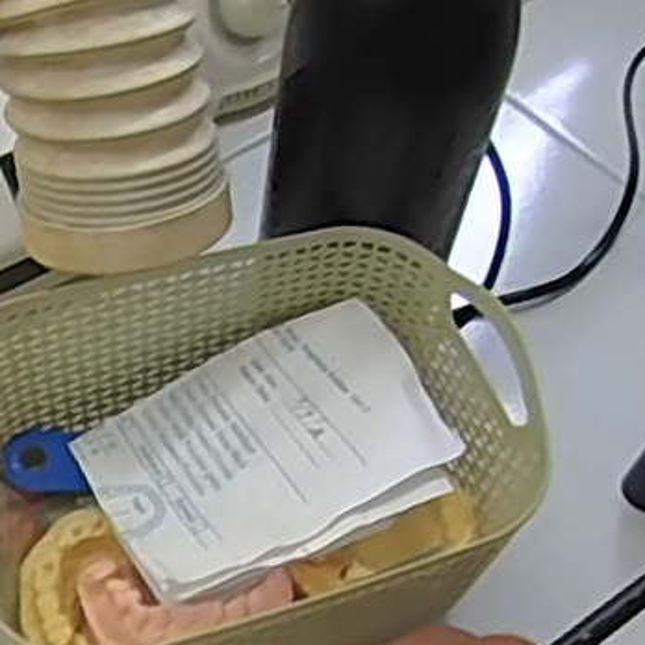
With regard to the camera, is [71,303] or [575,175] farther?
[575,175]

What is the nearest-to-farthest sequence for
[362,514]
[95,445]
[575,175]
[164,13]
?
[164,13], [362,514], [95,445], [575,175]

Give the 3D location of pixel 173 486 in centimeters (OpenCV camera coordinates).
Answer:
(-4.7, 5.1, 35.0)

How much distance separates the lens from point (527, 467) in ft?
1.127

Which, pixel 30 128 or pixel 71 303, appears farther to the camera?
pixel 71 303

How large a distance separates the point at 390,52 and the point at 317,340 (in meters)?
0.099

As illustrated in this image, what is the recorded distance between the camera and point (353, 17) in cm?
33.7

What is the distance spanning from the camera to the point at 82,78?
28.7 centimetres

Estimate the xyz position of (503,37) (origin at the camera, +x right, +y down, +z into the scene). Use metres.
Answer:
(0.055, -0.087, 0.346)

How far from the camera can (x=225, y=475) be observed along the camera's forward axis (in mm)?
350

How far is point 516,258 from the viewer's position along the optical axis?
0.577 meters

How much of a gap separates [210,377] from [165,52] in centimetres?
12.2

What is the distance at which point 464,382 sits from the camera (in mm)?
373

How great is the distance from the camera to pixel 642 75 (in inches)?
18.62

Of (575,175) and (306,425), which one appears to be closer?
(306,425)

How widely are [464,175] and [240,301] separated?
8.7 cm

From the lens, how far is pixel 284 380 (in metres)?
0.369

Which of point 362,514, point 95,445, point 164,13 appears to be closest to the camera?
point 164,13

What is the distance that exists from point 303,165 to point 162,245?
84 mm

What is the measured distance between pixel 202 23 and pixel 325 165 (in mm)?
145

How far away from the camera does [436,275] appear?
0.374 metres

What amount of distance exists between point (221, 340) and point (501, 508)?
0.359ft

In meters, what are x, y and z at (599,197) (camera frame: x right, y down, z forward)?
(0.127, -0.058, 0.529)
